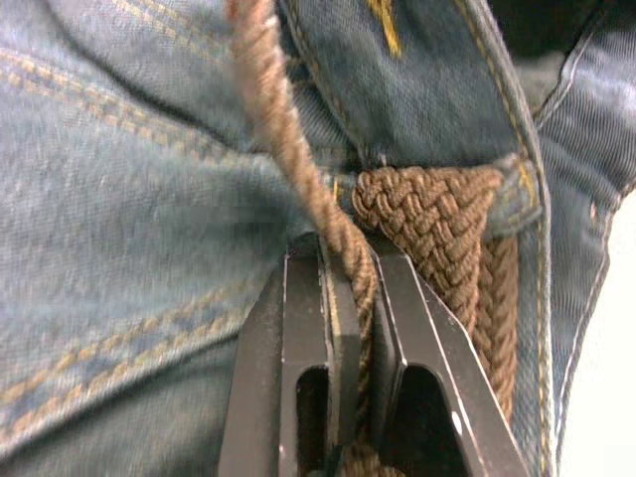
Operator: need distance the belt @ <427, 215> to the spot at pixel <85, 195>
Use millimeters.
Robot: 70 mm
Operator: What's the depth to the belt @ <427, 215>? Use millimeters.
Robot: 81 mm
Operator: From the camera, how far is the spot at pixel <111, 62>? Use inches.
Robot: 3.7 in
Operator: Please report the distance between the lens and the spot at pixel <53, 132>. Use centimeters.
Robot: 8.4 cm
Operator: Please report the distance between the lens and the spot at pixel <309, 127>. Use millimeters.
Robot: 95 mm
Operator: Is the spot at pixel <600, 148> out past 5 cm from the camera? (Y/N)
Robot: Y
